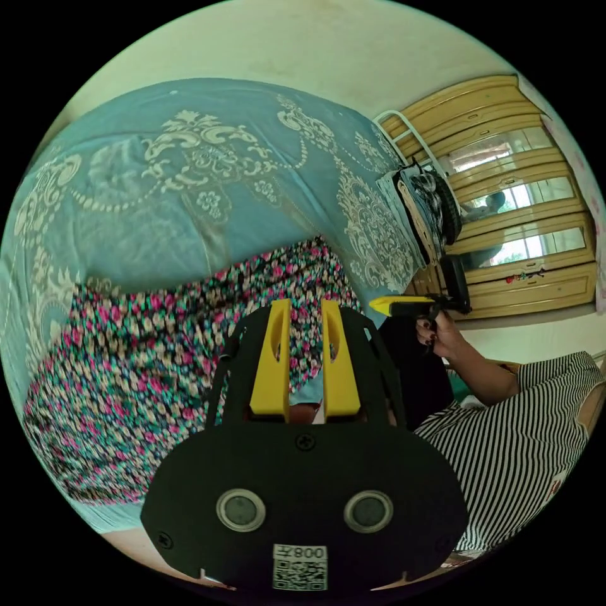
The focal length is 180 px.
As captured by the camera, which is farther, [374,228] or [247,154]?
[374,228]

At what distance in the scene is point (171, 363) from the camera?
19.9 cm

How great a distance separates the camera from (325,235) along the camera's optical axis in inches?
15.49

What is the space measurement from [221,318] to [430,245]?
2.640ft

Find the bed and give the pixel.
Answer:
[158, 189]

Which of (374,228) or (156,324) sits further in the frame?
(374,228)

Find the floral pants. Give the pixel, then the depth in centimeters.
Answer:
(183, 365), 20.9 centimeters

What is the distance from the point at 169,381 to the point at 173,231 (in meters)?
0.229

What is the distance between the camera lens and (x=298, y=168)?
14.79 inches

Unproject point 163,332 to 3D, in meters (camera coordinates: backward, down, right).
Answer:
(-0.198, 0.034, -0.196)

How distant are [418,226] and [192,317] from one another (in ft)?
2.690

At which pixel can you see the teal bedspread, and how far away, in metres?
(189, 183), 0.234 metres

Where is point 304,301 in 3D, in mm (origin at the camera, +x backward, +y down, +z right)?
(-310, -13, -1)

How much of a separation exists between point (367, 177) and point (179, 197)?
66.6 cm

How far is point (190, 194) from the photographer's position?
0.237 meters

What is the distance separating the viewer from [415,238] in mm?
641

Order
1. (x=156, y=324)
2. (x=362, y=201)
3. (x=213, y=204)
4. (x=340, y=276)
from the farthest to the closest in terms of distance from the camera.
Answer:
(x=362, y=201)
(x=340, y=276)
(x=213, y=204)
(x=156, y=324)

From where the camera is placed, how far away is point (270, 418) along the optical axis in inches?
2.42

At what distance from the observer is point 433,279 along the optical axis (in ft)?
4.705

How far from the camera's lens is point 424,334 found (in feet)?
0.886
